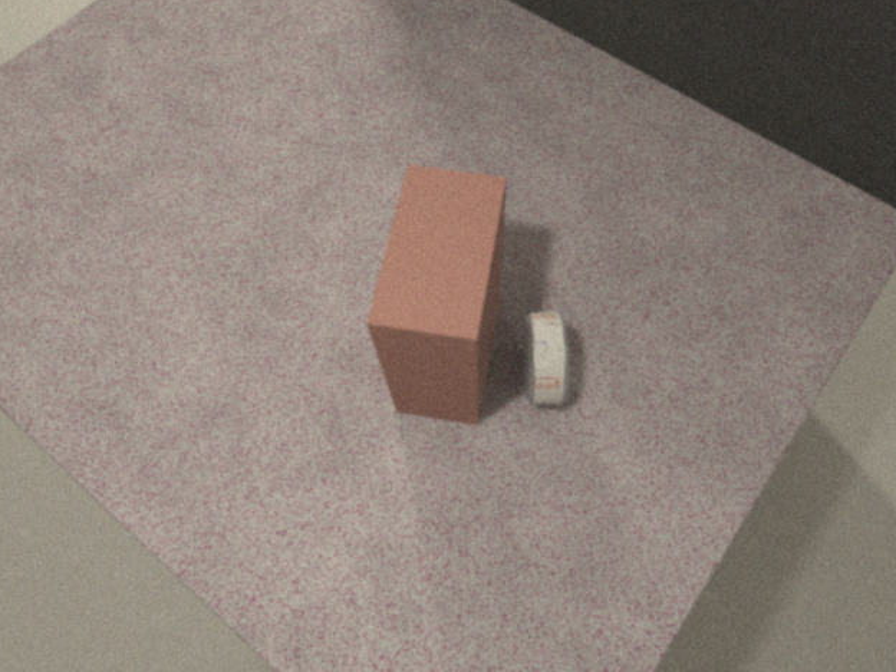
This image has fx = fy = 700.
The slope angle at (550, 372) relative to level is 40°.
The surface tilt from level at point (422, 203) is 0°.
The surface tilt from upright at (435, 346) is 0°.
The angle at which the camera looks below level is 65°.
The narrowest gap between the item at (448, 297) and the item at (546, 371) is 0.029 metres.
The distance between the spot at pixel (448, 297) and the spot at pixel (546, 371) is 0.146 metres.
